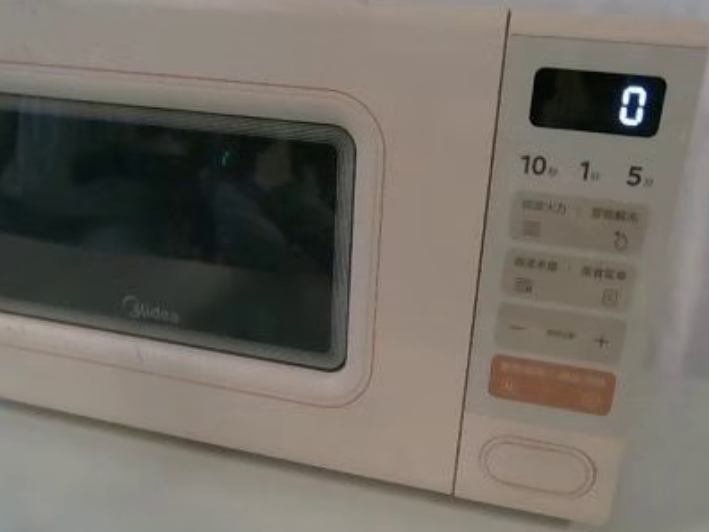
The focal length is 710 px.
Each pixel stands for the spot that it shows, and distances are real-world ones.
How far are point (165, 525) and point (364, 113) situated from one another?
226mm

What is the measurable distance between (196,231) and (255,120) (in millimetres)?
69

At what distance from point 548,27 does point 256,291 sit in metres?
0.189

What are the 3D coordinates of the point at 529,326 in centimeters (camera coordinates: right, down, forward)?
(8.2, 2.9, 32.7)

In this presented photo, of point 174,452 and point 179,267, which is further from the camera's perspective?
point 174,452

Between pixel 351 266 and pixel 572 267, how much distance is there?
10.6 centimetres

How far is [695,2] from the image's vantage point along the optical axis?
21.91 inches

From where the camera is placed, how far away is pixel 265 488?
15.24 inches

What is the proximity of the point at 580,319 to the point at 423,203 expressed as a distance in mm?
90

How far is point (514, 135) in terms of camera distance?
30.7 cm

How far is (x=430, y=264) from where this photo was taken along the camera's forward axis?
335mm

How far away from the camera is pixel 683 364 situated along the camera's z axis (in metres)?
0.631

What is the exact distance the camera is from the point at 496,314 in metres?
0.331

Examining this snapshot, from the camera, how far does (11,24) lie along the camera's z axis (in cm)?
36.3

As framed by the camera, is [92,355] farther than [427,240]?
Yes

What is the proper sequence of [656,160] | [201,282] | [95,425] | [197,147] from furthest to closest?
[95,425], [201,282], [197,147], [656,160]

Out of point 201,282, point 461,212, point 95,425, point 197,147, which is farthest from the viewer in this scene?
point 95,425

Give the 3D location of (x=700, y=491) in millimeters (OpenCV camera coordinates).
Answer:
(208, 135, 399)

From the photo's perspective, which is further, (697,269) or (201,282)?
(697,269)

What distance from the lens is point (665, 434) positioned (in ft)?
1.514

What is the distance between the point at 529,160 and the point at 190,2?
0.167 meters

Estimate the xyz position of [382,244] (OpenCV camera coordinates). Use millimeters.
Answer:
(14, -10, 341)

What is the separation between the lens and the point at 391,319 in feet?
1.147
